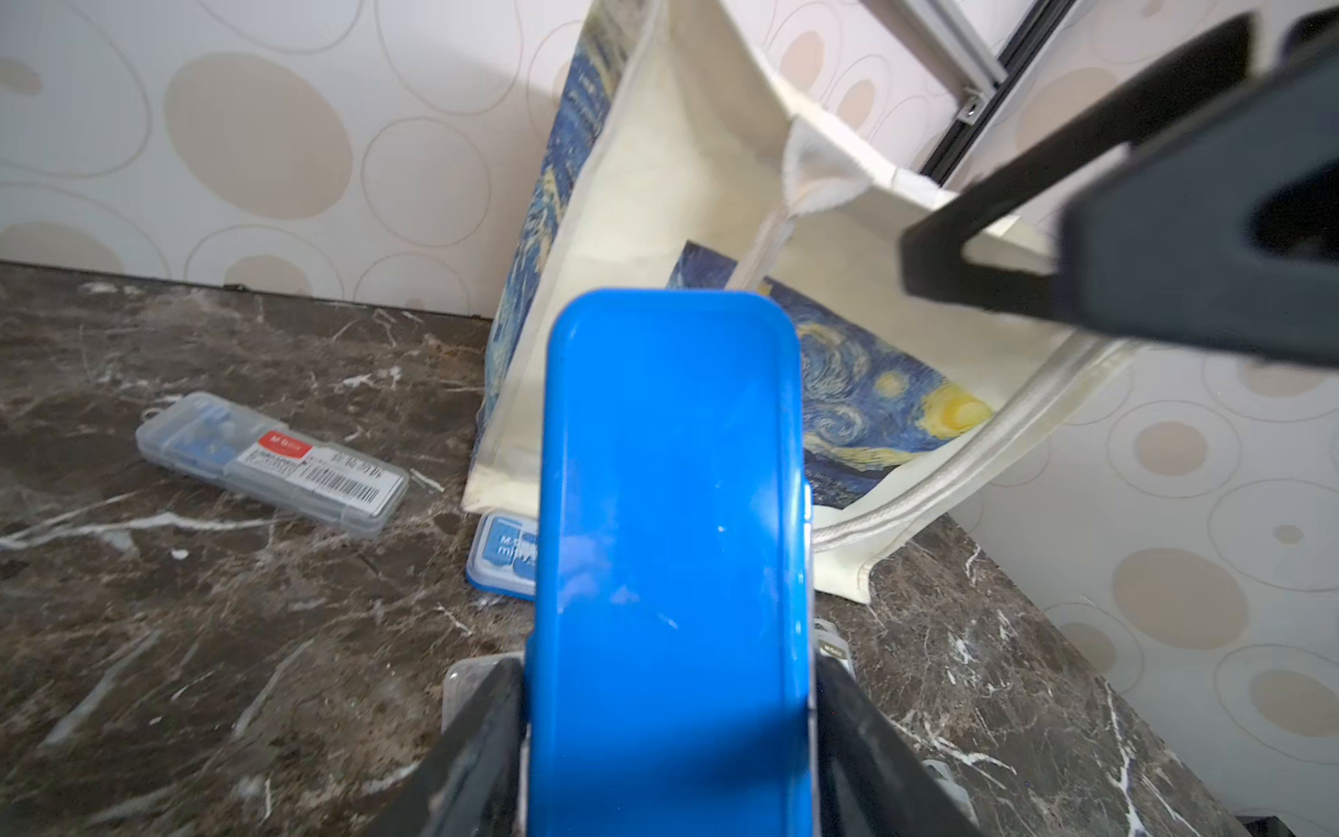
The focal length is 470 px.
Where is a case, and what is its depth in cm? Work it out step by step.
Location: (670, 544)
Endpoints: (538, 563), (810, 563)
Span in pixels = 810 - 538 = 272 px
Real span ≈ 4.8 cm
Distance from the camera = focal length * real span / span in pixels = 470 * 4.8 / 272 = 8.3 cm
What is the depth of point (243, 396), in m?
0.300
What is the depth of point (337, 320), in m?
0.382
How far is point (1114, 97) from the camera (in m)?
0.104
